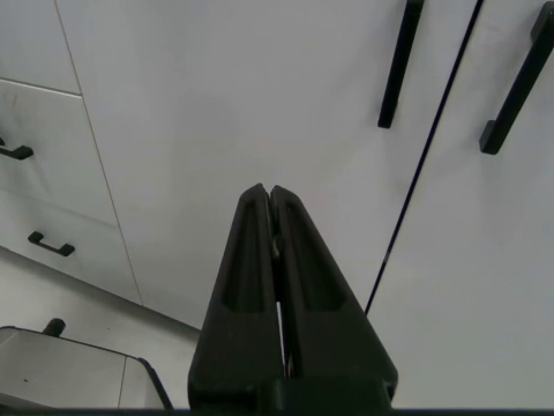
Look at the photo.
sensor-to-spot at pixel (x=411, y=324) distance (centimeters): 46.4
more distant: the spot at pixel (x=44, y=291) or the spot at pixel (x=188, y=150): spot at pixel (x=44, y=291)
estimated depth of the spot at pixel (x=69, y=234) (centimeters): 64.8
estimated depth of the spot at pixel (x=244, y=82) (centimeters): 36.0
the spot at pixel (x=161, y=257) depth from viewpoint (centimeters): 59.1
